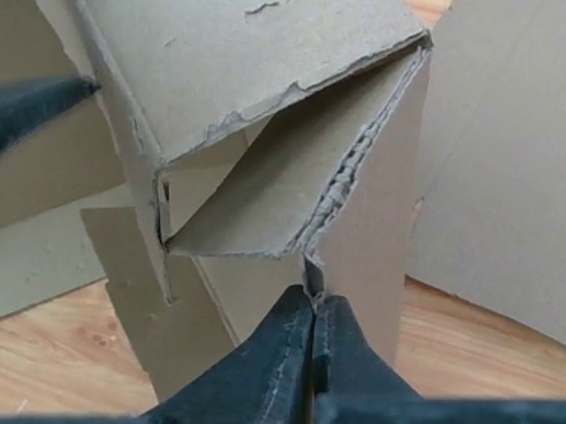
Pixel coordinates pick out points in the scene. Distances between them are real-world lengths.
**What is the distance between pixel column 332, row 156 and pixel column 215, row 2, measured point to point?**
4.3 centimetres

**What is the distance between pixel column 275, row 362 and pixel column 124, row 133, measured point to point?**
6.5 centimetres

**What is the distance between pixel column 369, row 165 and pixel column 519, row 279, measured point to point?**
27.3 centimetres

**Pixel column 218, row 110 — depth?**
12.7 centimetres

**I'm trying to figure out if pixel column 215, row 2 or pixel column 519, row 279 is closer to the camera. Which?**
pixel column 215, row 2

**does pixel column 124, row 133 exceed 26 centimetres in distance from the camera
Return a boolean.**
false

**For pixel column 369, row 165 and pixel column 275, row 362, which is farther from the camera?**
pixel column 369, row 165

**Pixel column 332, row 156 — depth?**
12.5 centimetres

